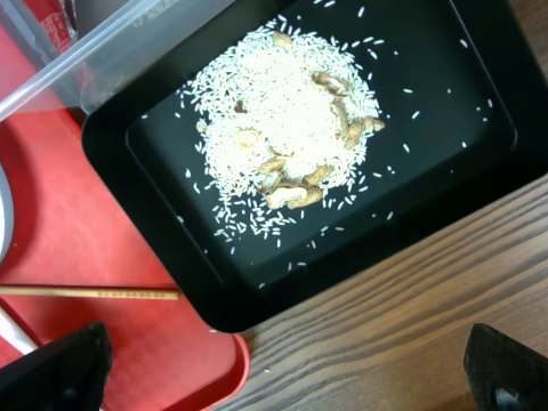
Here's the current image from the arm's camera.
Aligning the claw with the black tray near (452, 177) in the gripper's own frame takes 12 cm right and 2 cm down.
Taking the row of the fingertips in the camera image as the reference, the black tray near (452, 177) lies above it.
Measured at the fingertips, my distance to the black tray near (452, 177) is 22 cm.
